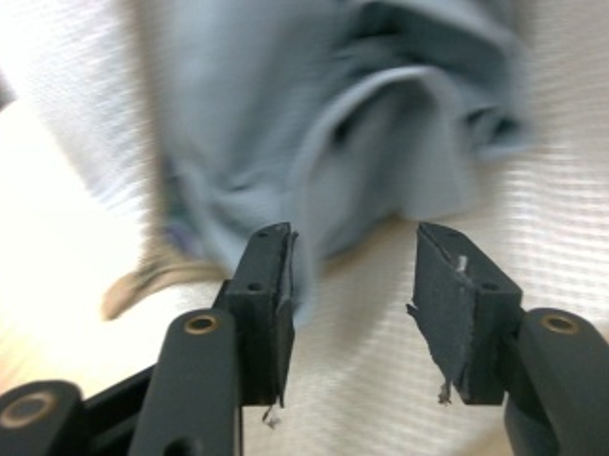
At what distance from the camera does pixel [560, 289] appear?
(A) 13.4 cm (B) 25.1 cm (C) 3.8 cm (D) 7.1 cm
A
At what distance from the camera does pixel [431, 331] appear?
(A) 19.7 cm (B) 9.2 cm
B
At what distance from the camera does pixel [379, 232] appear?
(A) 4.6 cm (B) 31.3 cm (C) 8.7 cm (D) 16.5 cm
D
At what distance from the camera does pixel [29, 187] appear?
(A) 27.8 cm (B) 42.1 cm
A
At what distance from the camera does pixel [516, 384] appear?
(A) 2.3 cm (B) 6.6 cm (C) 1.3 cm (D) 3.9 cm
B
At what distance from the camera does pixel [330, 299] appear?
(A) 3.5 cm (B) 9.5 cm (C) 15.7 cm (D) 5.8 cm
C
